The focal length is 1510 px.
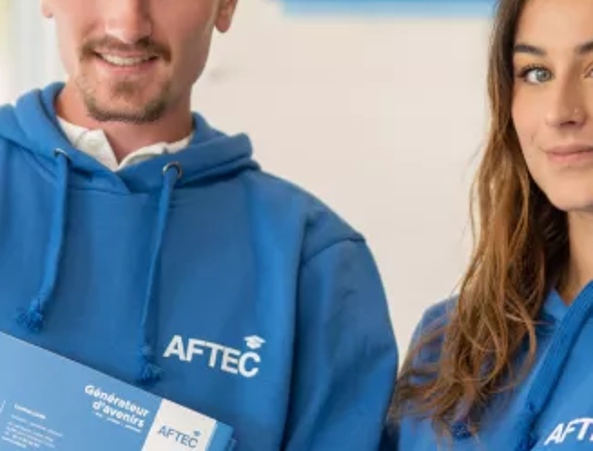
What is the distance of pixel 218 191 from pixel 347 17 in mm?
1400

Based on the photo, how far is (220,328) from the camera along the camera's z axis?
1.77 metres

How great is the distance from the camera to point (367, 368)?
184 centimetres

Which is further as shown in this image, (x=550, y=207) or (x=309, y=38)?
(x=309, y=38)

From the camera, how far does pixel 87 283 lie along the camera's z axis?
176cm

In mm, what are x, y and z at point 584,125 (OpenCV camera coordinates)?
(326, -113, 1716)

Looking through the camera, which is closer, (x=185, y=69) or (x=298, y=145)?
(x=185, y=69)

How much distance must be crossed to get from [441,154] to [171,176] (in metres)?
1.47

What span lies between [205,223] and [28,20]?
1.67m

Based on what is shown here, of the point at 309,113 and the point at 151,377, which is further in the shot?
the point at 309,113

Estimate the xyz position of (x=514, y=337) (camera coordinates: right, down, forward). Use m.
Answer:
(0.26, 0.14, 1.82)

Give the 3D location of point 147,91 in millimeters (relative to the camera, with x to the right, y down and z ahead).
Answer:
(-174, -157, 1776)

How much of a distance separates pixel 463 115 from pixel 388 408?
4.71 ft

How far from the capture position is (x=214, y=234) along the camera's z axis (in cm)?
183

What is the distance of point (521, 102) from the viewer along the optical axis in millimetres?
1811

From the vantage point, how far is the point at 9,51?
11.3ft

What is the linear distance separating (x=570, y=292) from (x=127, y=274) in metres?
0.54

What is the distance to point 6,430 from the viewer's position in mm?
1660

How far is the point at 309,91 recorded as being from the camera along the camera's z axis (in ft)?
10.5

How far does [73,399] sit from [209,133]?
0.42 metres

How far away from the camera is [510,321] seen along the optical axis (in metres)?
1.83
